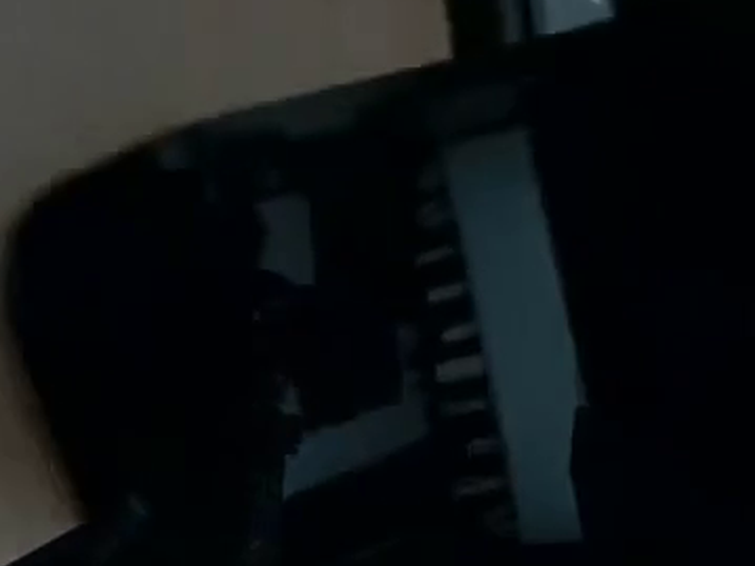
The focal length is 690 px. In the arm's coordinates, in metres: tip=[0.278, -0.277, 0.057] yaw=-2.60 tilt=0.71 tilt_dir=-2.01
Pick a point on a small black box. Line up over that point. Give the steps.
Small black box: pixel (314, 333)
Going straight down, the gripper lands at: (330, 414)
Error right in the image ≈ -0.005 m
Error up in the image ≈ 0.016 m
Image right, in the arm's axes = (cos(yaw), sin(yaw)) = (cos(-2.60), sin(-2.60)) = (-0.857, -0.516)
Image up, in the arm's axes = (-sin(yaw), cos(yaw)) = (0.516, -0.857)
Move = error right × image right + error up × image up = -0.005 × (-0.857, -0.516) + 0.016 × (0.516, -0.857) = (0.013, -0.011) m
New position = tip + move = (0.278, -0.277) + (0.013, -0.011) = (0.291, -0.288) m
Distance to move = √(0.013² + (-0.011)²) = 0.017 m
Lined up before moving (within 0.02 m)? 0.017 < 0.02, so yes
